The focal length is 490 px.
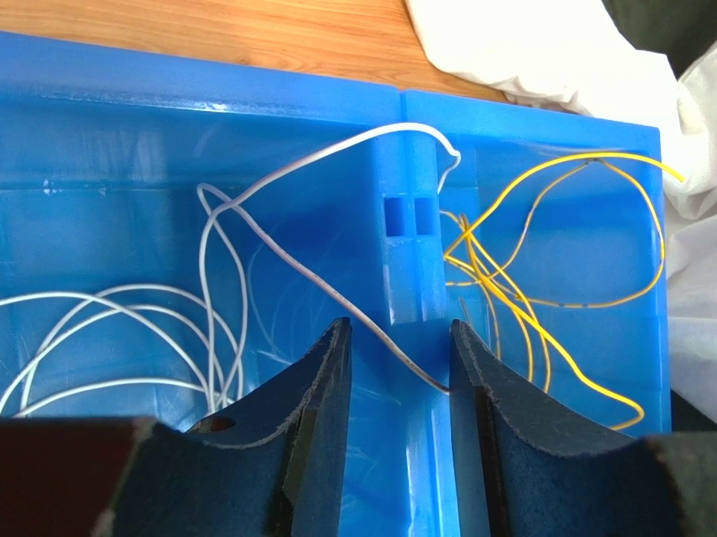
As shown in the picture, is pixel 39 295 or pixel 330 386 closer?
pixel 330 386

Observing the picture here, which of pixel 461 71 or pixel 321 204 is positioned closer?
pixel 321 204

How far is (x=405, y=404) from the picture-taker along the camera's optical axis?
0.132 meters

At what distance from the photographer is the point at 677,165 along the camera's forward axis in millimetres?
282

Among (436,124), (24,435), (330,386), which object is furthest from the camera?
(436,124)

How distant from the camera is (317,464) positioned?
0.076 meters

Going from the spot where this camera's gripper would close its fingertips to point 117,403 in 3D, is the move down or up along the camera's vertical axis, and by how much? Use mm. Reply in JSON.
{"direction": "down", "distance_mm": 33}

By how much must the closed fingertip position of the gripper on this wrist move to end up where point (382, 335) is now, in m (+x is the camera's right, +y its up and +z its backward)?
(-0.007, 0.002, 0.018)

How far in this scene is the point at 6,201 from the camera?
17.9cm

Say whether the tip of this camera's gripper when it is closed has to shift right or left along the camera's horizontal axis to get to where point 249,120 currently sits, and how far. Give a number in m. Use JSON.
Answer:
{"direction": "left", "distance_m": 0.040}

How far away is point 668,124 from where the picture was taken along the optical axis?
10.85 inches

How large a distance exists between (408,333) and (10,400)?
0.145 metres

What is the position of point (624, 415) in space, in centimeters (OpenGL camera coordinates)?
(14.0, -7.7, -24.1)

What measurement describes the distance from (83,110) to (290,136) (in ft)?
0.162

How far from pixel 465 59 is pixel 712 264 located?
0.196m

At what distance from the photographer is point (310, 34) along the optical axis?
0.798ft

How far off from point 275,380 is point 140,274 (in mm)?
126

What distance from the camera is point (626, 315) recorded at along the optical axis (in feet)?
0.773

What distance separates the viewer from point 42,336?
0.183 m

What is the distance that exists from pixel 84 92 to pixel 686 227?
337mm

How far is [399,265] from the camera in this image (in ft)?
0.435

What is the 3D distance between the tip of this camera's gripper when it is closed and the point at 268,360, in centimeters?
8.8

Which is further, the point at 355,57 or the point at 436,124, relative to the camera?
the point at 355,57

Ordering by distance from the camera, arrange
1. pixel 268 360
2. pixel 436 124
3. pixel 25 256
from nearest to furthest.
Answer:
pixel 436 124 → pixel 25 256 → pixel 268 360

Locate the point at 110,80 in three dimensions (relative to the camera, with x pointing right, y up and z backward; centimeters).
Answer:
(-5.0, 3.8, -10.3)

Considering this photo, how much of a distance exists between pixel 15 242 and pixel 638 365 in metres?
0.274

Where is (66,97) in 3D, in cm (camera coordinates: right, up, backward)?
(-5.7, 3.4, -10.0)
